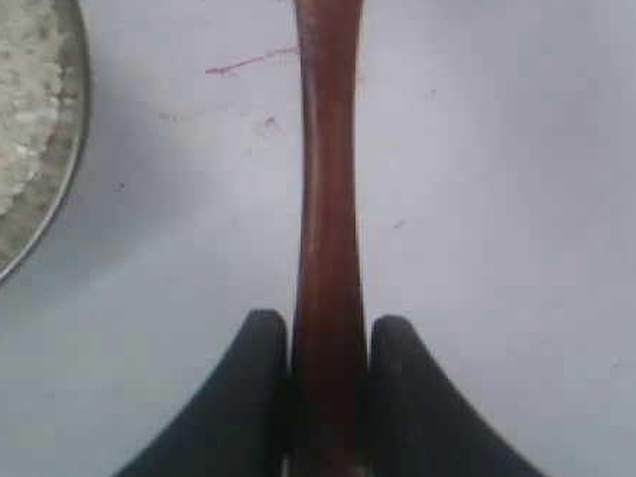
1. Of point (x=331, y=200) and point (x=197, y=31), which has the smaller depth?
Point (x=331, y=200).
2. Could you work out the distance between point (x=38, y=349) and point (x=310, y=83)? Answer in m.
0.190 metres.
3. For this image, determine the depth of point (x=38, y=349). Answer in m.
0.258 metres.
